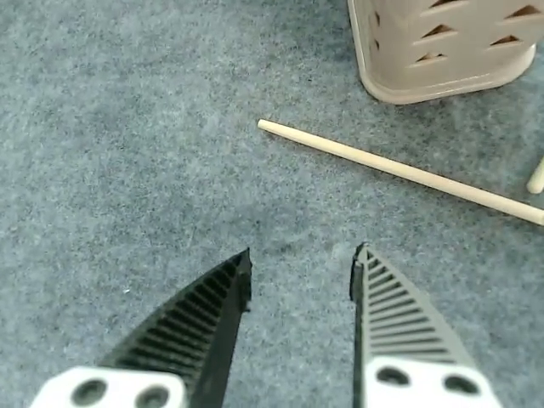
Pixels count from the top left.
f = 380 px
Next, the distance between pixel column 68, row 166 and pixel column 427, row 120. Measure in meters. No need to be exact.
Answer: 0.18
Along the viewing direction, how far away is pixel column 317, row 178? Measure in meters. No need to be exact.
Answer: 0.17
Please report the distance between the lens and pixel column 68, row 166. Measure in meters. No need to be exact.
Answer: 0.21
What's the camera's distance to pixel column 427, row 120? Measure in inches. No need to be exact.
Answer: 7
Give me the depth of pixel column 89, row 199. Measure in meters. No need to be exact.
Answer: 0.20
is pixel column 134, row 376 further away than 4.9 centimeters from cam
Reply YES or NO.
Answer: YES
